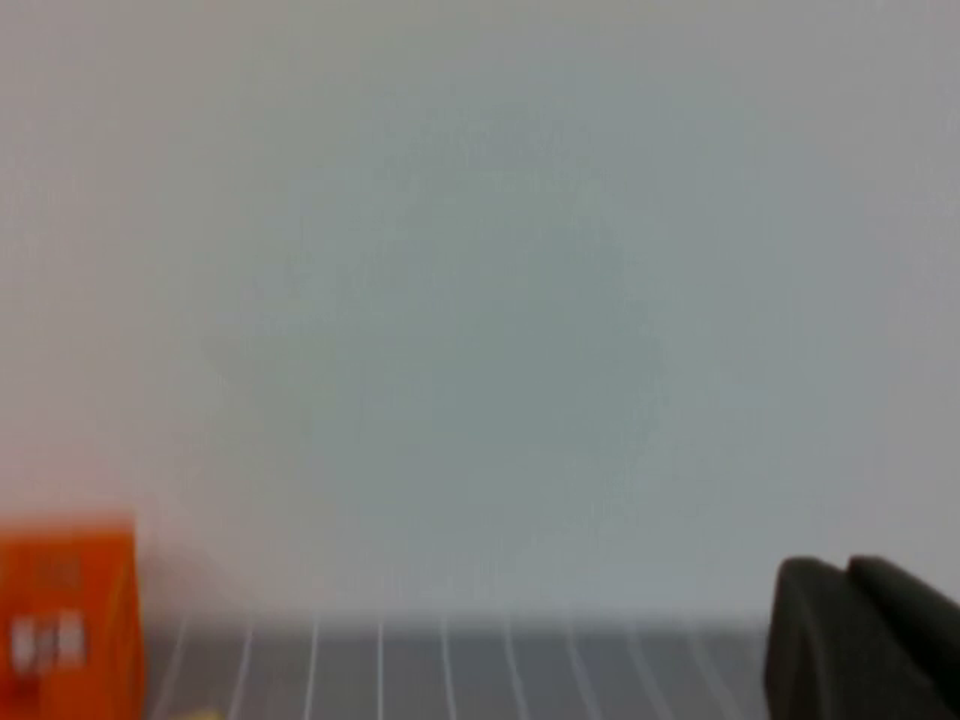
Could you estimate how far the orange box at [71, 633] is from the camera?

Around 0.462 m.

